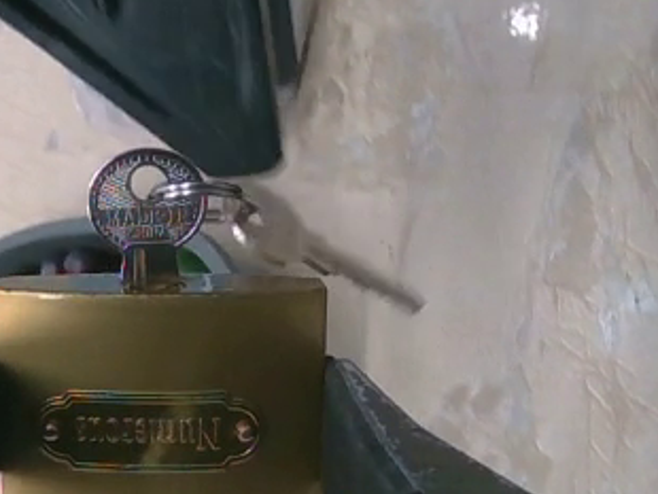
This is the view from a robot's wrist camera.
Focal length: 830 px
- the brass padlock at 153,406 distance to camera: 12.8cm
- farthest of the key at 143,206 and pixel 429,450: the key at 143,206
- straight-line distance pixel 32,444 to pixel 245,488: 3.5cm
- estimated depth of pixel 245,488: 13.2cm
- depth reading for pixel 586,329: 30.5cm
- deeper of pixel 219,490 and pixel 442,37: pixel 442,37
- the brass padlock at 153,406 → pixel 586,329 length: 21.1cm
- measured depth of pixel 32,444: 12.8cm
